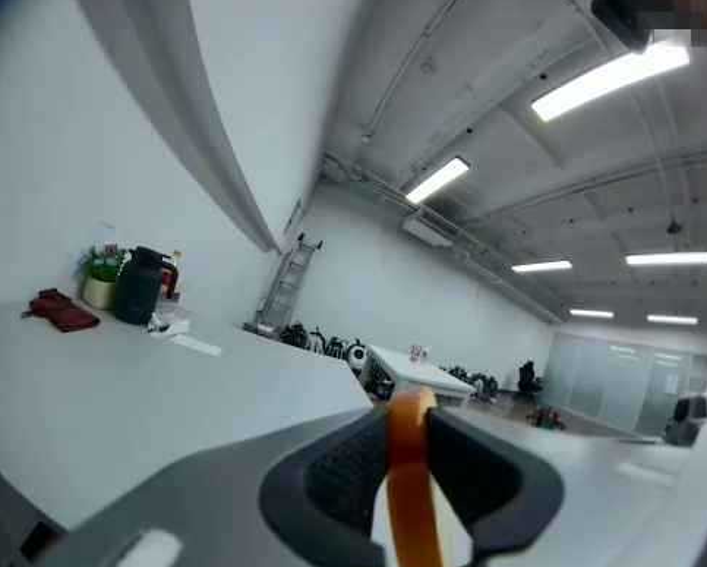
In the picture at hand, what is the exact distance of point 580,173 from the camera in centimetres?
167.0

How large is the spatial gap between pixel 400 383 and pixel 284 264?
9.850ft

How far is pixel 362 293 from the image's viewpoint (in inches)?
154.79

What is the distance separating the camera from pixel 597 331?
11.446 ft

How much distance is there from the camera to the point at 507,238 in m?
3.79

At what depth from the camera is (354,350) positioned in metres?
3.22

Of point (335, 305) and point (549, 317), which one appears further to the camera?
point (549, 317)

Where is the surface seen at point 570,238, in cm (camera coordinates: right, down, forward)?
(384.6, -91.4, 280.1)

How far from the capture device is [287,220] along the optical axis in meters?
2.87

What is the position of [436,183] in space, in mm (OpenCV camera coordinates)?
(966, -1224, 2423)

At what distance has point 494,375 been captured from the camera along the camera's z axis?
441.4 centimetres

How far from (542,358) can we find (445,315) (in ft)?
13.35

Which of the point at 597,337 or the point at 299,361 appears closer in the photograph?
the point at 299,361

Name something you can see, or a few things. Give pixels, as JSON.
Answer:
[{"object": "bread", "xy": [414, 525]}]

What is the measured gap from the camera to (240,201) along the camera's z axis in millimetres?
1528

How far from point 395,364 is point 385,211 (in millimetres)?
3415

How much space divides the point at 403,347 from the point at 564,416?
4387 millimetres

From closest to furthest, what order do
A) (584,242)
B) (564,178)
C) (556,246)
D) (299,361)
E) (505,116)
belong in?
(299,361) < (505,116) < (564,178) < (584,242) < (556,246)
